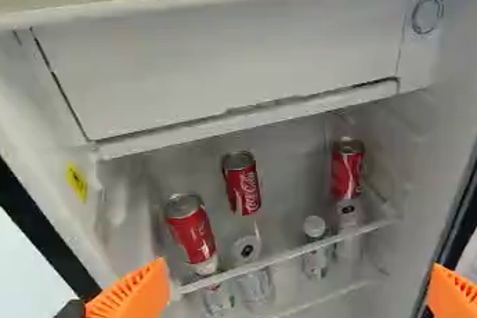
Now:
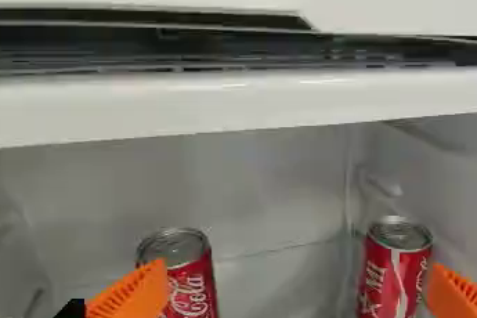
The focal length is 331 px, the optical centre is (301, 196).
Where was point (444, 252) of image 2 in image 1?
[370, 152]
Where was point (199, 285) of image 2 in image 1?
[252, 177]
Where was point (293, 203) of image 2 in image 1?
[292, 130]
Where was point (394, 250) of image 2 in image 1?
[345, 154]
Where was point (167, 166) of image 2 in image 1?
hidden
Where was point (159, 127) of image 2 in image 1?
[260, 123]
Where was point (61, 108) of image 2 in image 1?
[239, 122]
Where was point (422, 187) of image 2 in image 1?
[363, 119]
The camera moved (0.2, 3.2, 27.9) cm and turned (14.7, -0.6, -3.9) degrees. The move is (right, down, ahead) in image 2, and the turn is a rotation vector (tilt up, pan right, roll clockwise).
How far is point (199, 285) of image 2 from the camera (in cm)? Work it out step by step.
In image 1: (252, 177)
Lens distortion: small
Corrected for the turn = (252, 177) rotated by (-14.7, 0.6, 3.9) degrees = (253, 259)
Parallax in x = 253 - 199 = 54 px
Pixels from centre = 253 - 301 = -48 px
Depth = (focal length * move right - pixels from centre * move ahead) / parallax = (331 * 0.2 - (-48) * 27.9) / 54 = (66.2 - (-1339.2)) / 54 = 1405.4 / 54 = 26.0 cm
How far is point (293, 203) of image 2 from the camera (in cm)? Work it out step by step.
In image 1: (292, 130)
Lens distortion: small
Corrected for the turn = (292, 130) rotated by (-14.7, 0.6, 3.9) degrees = (297, 215)
Parallax in y = 215 - 203 = 12 px
Pixels from centre = 215 - 196 = 19 px
Depth = (focal length * move down - pixels from centre * move ahead) / parallax = (331 * 3.2 - 19 * 27.9) / 12 = (1059.2 - 530.1) / 12 = 529.1 / 12 = 44.1 cm
